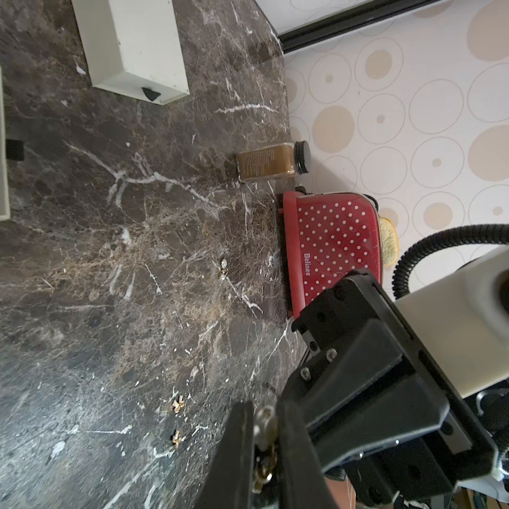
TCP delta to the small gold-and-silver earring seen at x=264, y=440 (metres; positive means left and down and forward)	-0.001, +0.000, -0.008
